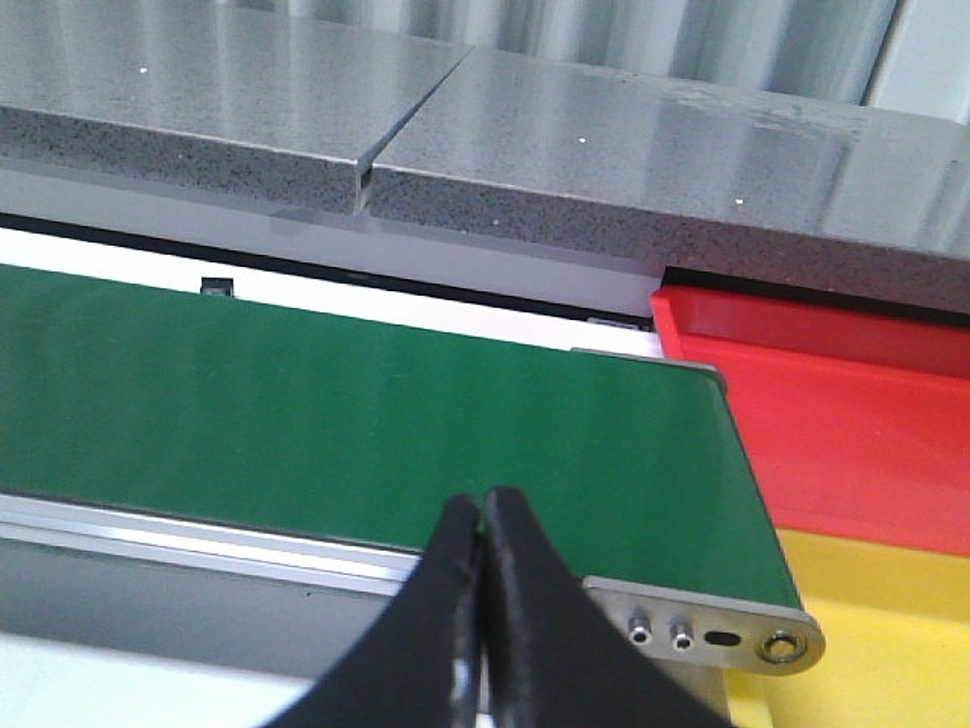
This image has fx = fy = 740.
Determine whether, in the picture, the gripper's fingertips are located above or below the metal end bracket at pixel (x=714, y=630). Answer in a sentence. The gripper's fingertips appear above the metal end bracket at pixel (x=714, y=630) in the picture.
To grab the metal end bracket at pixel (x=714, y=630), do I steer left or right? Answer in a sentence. Measured against the claw, the metal end bracket at pixel (x=714, y=630) lies right.
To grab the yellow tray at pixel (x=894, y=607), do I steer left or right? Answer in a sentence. Measured against the claw, the yellow tray at pixel (x=894, y=607) lies right.
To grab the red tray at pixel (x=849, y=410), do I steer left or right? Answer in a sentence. Measured against the claw, the red tray at pixel (x=849, y=410) lies right.
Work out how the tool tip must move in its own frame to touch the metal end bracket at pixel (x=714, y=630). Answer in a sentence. The hand-frame displacement from the fingertips to the metal end bracket at pixel (x=714, y=630) is 7.2 cm right, 10.1 cm down and 9.9 cm forward.
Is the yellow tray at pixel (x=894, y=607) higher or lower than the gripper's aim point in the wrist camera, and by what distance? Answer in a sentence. In the wrist view, the vertical jog that puts the tool tip in line with the yellow tray at pixel (x=894, y=607) is 15.8 cm down.
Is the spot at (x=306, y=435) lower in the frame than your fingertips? No.
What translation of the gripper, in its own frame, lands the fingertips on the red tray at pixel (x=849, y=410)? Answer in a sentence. In the end effector's own frame, reaching the red tray at pixel (x=849, y=410) takes a move of 23.5 cm right, 14.1 cm down and 35.0 cm forward.
